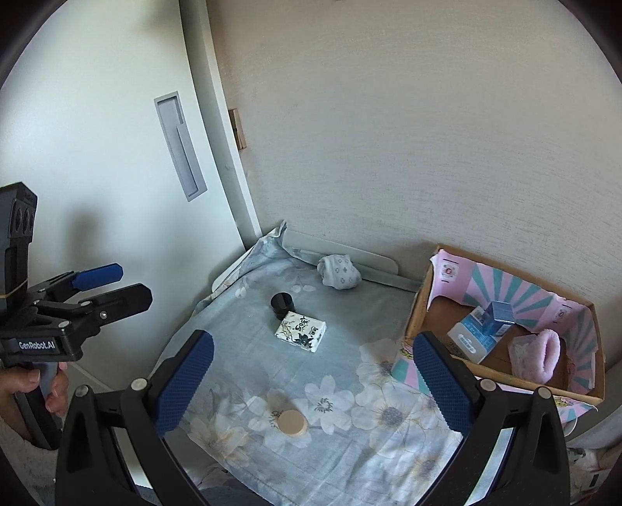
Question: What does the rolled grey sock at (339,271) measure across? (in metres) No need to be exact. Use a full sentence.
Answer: Measured across, the rolled grey sock at (339,271) comes to 0.06 metres.

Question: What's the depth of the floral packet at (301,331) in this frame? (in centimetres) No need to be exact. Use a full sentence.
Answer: The z-distance from the camera to the floral packet at (301,331) is 31 centimetres.

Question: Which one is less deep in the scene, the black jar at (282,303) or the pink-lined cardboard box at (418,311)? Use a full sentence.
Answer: Comparing the black jar at (282,303) and the pink-lined cardboard box at (418,311), the smaller distance from the camera belongs to the pink-lined cardboard box.

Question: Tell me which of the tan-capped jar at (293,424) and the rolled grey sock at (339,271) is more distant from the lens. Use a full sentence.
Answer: Comparing the tan-capped jar at (293,424) with the rolled grey sock at (339,271), the object at greater depth is the rolled grey sock.

